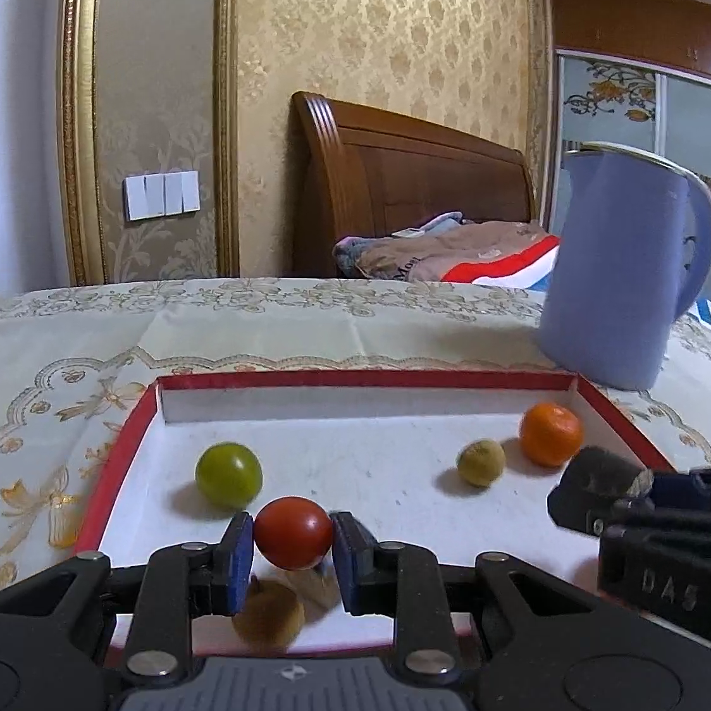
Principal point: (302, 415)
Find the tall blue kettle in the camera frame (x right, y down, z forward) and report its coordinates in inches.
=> (12.2, -4.6, 14.0)
